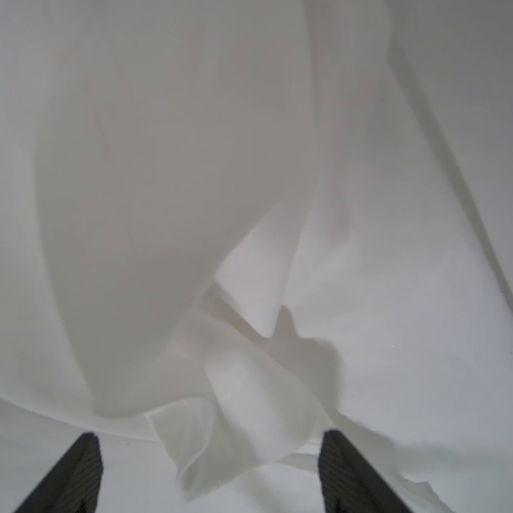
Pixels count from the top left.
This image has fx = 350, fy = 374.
**Question:** Where do I need to move, side to side and up and down, to be pointing at the white cloth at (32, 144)? (Unit: mm) No need to be exact. Digits only. Positive means right and up.
**Answer:** -49, +69

**Question:** how far forward must the claw go to be level with the white cloth
(Unit: mm) No need to be exact. Digits only.
**Answer:** 36

